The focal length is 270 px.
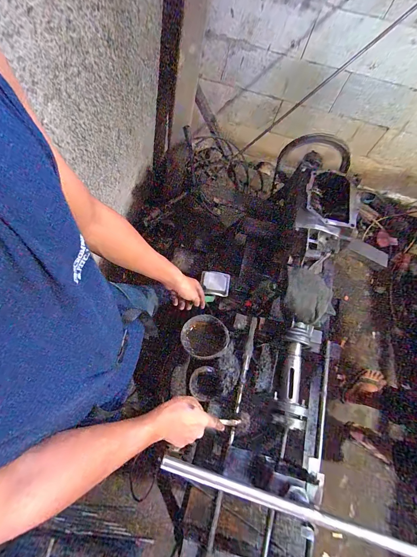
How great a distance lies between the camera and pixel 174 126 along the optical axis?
4.635 feet

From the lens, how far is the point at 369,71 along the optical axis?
1149 mm

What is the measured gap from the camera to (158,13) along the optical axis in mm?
1031

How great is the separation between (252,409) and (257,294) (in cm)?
31.7

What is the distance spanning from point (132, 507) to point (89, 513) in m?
0.168

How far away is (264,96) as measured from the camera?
1337 mm

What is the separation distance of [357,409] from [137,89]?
5.723 ft

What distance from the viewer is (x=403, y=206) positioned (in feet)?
5.764

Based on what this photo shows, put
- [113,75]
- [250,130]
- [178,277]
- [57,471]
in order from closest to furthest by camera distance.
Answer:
1. [57,471]
2. [178,277]
3. [113,75]
4. [250,130]

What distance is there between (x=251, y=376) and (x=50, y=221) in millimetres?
570

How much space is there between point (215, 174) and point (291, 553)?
5.616 ft

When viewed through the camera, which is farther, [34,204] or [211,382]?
[211,382]

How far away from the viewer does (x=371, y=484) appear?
4.096 feet

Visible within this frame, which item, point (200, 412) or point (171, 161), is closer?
point (200, 412)

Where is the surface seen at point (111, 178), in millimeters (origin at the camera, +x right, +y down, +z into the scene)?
(-417, -435, 1110)

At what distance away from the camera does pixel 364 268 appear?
5.140 ft

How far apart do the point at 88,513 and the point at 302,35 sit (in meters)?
2.104

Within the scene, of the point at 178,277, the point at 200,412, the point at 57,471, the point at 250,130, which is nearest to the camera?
the point at 57,471

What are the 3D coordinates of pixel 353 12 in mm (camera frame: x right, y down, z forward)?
(527, -974, 958)

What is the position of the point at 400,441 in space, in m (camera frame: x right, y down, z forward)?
(0.831, 0.701, 1.220)

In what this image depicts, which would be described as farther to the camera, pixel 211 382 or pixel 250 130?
pixel 250 130

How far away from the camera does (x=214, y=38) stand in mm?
1203

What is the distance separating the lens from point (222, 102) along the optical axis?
143.1cm
